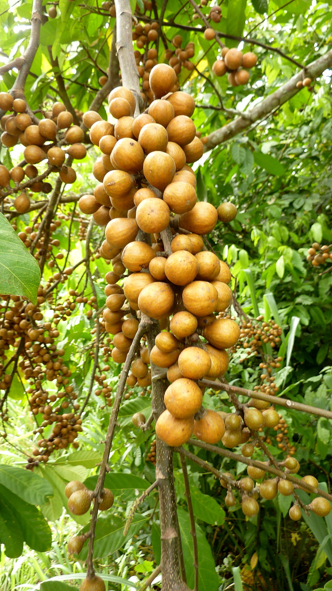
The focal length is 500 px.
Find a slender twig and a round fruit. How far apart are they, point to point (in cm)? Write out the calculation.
Slender twig: pixel (108, 443), depth: about 39.3 cm
Round fruit: pixel (183, 398), depth: about 34.1 cm
Gap across the image: about 7.4 cm
Depth gap = 39.3 - 34.1 = 5.2 cm
Total distance = sqrt(gap across the image^2 + depth gap^2) = sqrt(7.4^2 + 5.2^2) = 9.0 cm
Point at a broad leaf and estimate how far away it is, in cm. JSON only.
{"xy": [113, 535], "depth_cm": 54.0}
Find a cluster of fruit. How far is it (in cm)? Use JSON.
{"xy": [271, 490], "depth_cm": 46.3}
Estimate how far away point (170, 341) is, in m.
0.377
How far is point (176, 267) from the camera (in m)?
0.360
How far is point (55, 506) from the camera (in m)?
0.715
